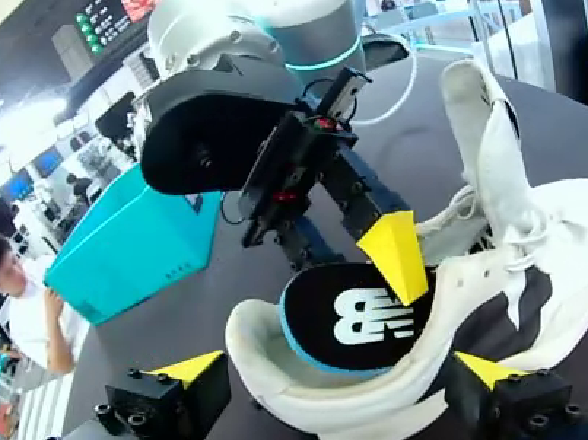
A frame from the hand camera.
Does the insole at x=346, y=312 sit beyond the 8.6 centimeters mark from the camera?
Yes.
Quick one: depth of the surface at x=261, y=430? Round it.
20 centimeters.
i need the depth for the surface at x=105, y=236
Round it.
38 centimeters.
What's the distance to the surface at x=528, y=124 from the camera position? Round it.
33 centimeters.
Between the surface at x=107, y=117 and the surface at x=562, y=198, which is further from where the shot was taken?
The surface at x=107, y=117.
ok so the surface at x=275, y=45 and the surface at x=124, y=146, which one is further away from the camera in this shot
The surface at x=124, y=146.
